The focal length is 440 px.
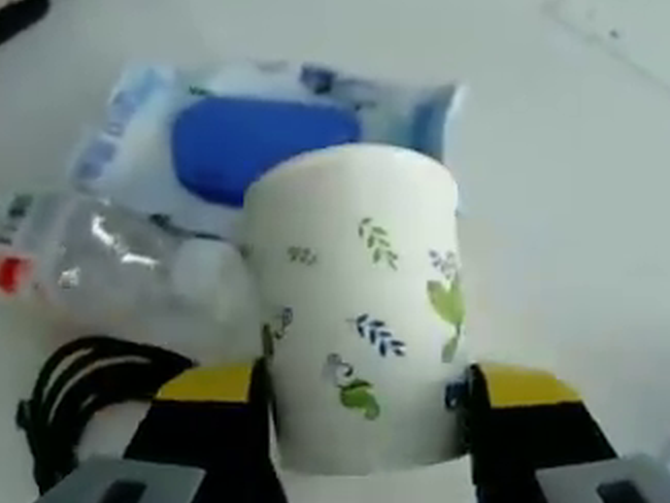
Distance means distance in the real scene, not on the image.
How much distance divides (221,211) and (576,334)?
0.171 metres

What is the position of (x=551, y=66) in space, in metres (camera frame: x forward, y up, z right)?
(0.249, 0.120, 0.145)

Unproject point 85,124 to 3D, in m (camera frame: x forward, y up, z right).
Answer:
(0.267, 0.082, -0.180)

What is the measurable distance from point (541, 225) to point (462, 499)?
0.127 meters

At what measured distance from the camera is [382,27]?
287 millimetres

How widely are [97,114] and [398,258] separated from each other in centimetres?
26.6

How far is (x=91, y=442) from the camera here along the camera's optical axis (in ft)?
0.520

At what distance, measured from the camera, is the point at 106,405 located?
0.162 meters

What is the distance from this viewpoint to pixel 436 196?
0.118 m

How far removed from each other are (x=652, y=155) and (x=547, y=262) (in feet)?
0.355

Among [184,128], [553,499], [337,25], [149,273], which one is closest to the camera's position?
[553,499]

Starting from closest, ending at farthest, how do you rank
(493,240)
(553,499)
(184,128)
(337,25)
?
1. (553,499)
2. (493,240)
3. (184,128)
4. (337,25)

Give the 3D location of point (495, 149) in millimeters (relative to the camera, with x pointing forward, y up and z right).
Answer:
(217, 53, 85)

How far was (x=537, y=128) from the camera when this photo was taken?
0.727 feet

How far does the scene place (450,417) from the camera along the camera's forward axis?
3.77 inches

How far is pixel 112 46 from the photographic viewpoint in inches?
12.66

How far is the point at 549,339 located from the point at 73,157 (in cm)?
26.3

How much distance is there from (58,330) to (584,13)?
432mm

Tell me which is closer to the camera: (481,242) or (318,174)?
(318,174)

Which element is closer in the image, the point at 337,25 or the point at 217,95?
the point at 217,95

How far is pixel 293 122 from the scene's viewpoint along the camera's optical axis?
22.8 cm

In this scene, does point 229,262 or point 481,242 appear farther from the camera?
point 481,242

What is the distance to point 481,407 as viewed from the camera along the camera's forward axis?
88mm
